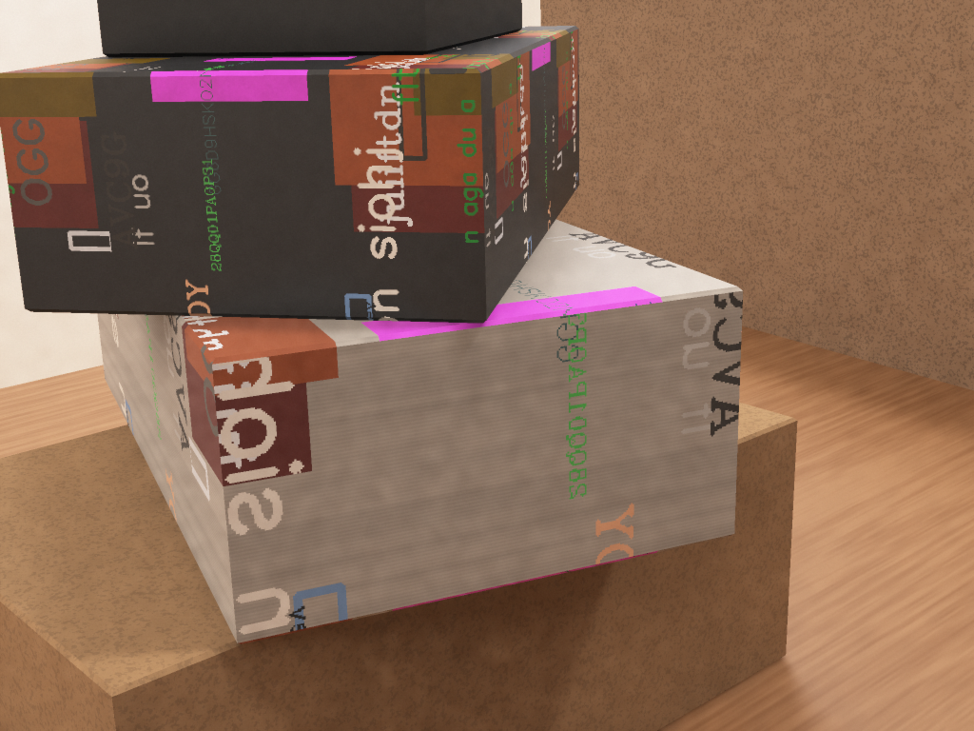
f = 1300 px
what is distance between pixel (x=744, y=375) and the box at (x=440, y=437)
Measure in cm. -> 37.7cm.
Tell me whether pixel (x=793, y=395) is closer to the camera than pixel (x=718, y=503). Return a boolean. -> False
depth from camera for the box at (x=440, y=437)
Measure in cm. -> 22.8cm.
At what distance from the camera does pixel (x=317, y=55) appear, in cm? -> 25.0cm.
At what distance from the camera does pixel (x=744, y=375) appear, in cm? -> 58.4cm.
